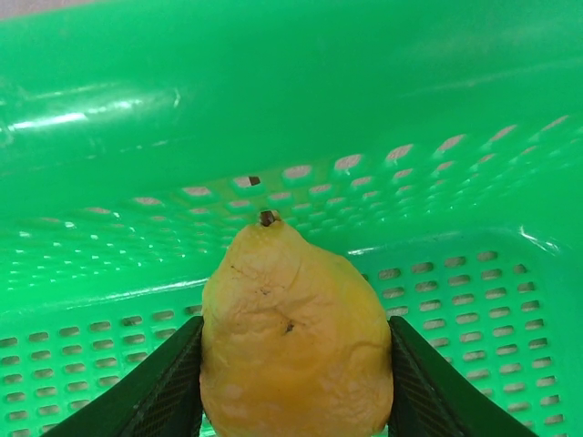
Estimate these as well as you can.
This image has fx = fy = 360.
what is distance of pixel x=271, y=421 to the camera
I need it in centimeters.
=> ~7.8 centimeters.
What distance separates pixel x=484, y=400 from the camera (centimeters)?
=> ~6.6 centimeters.
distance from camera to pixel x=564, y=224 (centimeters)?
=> ~11.3 centimeters.
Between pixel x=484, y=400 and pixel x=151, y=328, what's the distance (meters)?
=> ~0.106 meters.
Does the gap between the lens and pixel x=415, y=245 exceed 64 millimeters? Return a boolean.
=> True
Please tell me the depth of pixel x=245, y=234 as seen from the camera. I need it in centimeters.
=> ~8.4 centimeters.
